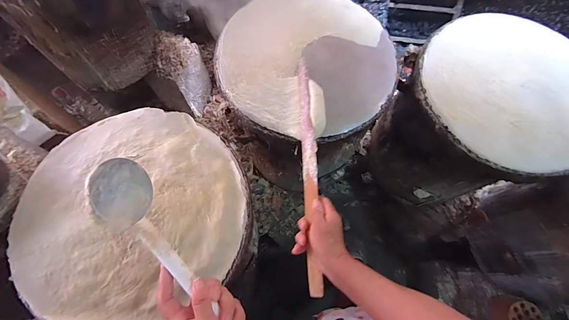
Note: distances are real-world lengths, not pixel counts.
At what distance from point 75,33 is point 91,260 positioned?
27.78 inches

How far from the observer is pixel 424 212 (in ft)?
3.52

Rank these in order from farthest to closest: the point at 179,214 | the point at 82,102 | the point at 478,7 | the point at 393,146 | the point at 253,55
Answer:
the point at 478,7, the point at 82,102, the point at 393,146, the point at 253,55, the point at 179,214

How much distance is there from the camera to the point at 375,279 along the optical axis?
1.361 ft

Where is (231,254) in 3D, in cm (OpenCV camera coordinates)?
(-8.8, 15.7, 49.2)

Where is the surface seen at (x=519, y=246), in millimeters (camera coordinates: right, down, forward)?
(618, 228, 780)

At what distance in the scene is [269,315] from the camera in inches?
42.31

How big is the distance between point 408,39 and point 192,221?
1.58 m

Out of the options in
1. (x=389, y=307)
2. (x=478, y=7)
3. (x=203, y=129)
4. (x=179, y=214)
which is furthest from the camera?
(x=478, y=7)

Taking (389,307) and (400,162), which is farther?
(400,162)

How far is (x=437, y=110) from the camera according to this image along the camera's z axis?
60.3 centimetres

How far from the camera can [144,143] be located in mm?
548

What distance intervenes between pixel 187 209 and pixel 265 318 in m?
0.75

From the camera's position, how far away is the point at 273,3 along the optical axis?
657 millimetres

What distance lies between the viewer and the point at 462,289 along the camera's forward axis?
3.424 feet

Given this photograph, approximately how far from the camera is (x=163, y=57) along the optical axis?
1090 millimetres

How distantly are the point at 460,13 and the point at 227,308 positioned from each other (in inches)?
69.46

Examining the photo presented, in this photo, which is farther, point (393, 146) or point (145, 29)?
point (145, 29)

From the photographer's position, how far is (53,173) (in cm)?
52.2

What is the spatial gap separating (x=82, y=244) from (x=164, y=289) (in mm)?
204

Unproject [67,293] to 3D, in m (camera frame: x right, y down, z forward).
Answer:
(-0.334, 0.205, 0.456)

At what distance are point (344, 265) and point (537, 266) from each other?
651mm
